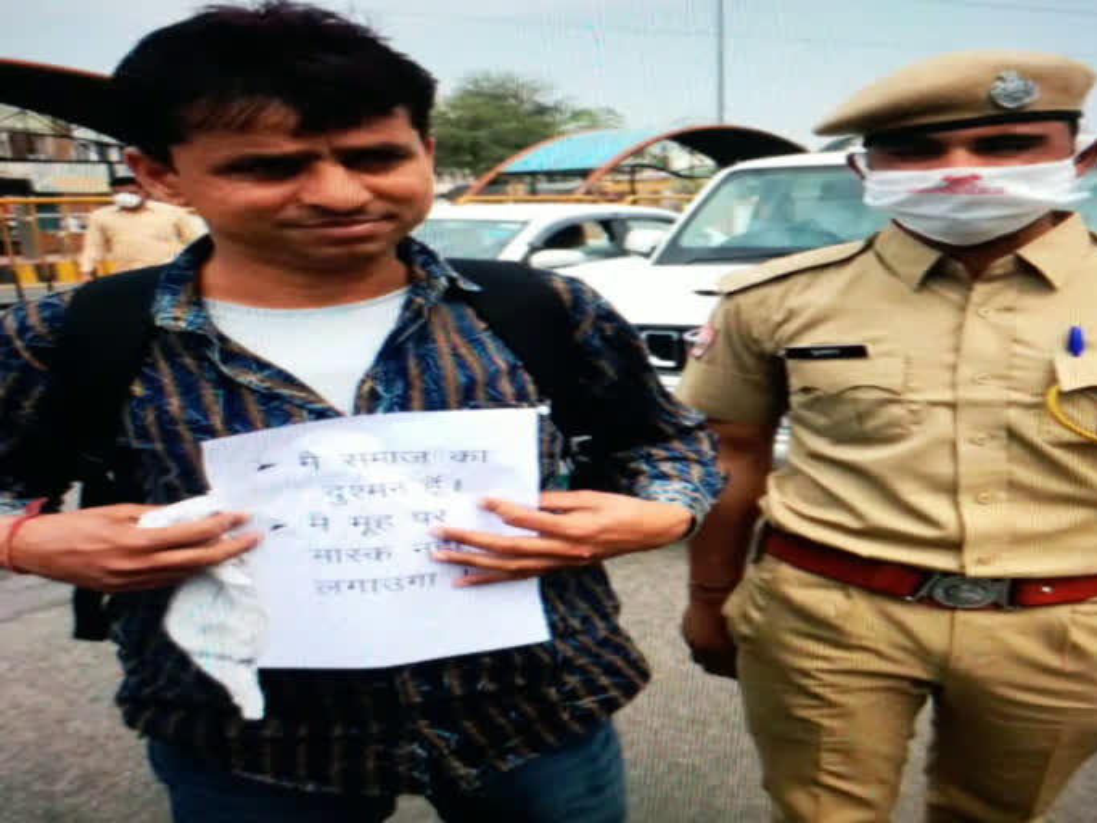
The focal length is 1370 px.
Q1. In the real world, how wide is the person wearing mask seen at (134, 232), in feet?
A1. 1.2 ft

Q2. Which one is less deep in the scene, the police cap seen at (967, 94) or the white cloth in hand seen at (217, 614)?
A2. the white cloth in hand

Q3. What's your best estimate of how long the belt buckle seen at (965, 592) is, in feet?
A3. 0.3 ft

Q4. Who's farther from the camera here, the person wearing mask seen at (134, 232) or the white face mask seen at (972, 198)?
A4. the person wearing mask

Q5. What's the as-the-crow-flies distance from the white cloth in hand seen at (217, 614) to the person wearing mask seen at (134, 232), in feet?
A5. 12.9 ft

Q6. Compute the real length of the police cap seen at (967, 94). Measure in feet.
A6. 0.8 ft

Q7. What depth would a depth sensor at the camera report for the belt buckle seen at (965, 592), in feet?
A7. 4.0 ft

